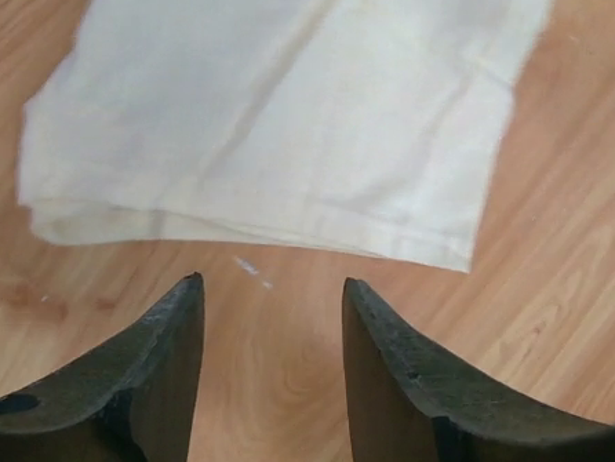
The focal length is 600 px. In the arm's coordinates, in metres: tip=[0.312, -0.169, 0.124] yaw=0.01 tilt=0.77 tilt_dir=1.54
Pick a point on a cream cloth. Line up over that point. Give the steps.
Cream cloth: at (269, 106)
Going straight down, the gripper lands at: (260, 228)
Gap right in the image ≈ 0.003 m
Gap up in the image ≈ 0.053 m
Image right, in the arm's axes = (cos(yaw), sin(yaw)) = (cos(0.01), sin(0.01)) = (1.000, 0.010)
Image up, in the arm's axes = (-sin(yaw), cos(yaw)) = (-0.010, 1.000)
Move = gap right × image right + gap up × image up = 0.003 × (1.000, 0.010) + 0.053 × (-0.010, 1.000) = (0.002, 0.053) m
New position = tip + move = (0.312, -0.169) + (0.002, 0.053) = (0.314, -0.116) m
Distance to move = √(0.002² + 0.053²) = 0.053 m
Lined up before moving (within 0.02 m)? 0.053 ≥ 0.02, so no
